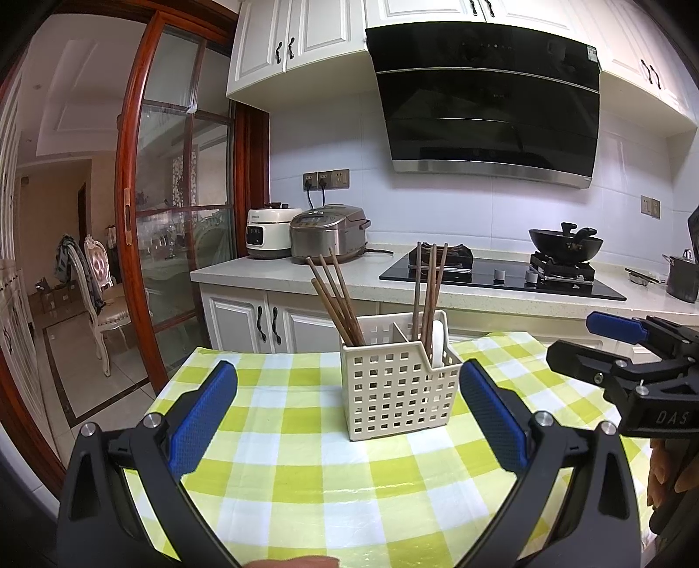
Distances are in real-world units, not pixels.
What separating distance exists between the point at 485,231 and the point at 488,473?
1.057m

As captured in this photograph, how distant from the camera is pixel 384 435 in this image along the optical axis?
1.054ft

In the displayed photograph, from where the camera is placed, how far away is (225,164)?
1274 mm

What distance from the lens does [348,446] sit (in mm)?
306

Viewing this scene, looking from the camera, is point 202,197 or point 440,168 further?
point 202,197

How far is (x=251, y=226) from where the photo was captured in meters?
1.125

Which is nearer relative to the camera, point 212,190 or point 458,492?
point 458,492

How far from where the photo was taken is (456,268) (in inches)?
32.38

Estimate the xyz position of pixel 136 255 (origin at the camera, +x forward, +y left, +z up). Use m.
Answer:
(0.815, 0.835, 0.127)

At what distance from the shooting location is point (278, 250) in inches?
44.55

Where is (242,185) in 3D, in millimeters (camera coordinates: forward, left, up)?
(1342, 591, 570)

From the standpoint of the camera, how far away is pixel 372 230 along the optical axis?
1.269m

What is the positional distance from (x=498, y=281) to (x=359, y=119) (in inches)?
39.22

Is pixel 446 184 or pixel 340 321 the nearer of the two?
pixel 340 321

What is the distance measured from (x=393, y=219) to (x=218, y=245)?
92.4cm

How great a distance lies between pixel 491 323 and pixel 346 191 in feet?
3.079

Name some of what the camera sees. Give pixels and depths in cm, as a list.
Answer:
- wok [566, 247]: 63.1 cm
- cream perforated utensil caddy [400, 391]: 29.8 cm
- counter [280, 275]: 84.9 cm
- black cooktop [503, 275]: 65.7 cm
- white spoon [438, 343]: 34.2 cm
- green-and-white checked tablecloth [306, 476]: 25.5 cm

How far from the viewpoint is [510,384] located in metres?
0.396
